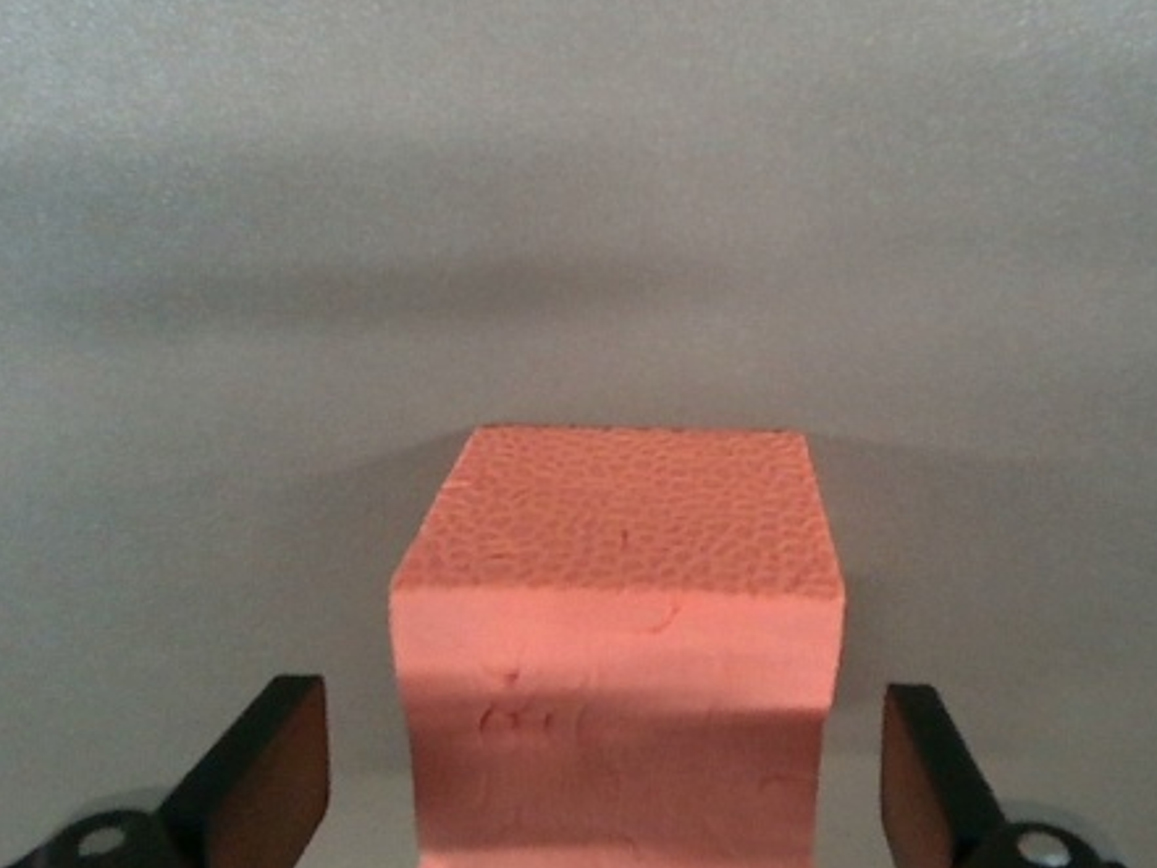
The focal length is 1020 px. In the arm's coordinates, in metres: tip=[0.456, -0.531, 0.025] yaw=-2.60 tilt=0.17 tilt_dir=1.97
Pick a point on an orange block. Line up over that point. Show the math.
Orange block: at (609, 693)
Going straight down, the gripper lands at: (605, 746)
Error right in the picture ≈ 0.003 m
Error up in the picture ≈ 0.026 m
Picture right, in the arm's axes = (cos(yaw), sin(yaw)) = (cos(-2.60), sin(-2.60)) = (-0.857, -0.516)
Picture up, in the arm's axes = (-sin(yaw), cos(yaw)) = (0.516, -0.857)
Move = error right × picture right + error up × picture up = 0.003 × (-0.857, -0.516) + 0.026 × (0.516, -0.857) = (0.011, -0.024) m
New position = tip + move = (0.456, -0.531) + (0.011, -0.024) = (0.467, -0.555) m
Length of the move = √(0.011² + (-0.024)²) = 0.026 m
Already lined up (within 0.02 m)? 0.026 ≥ 0.02, so no
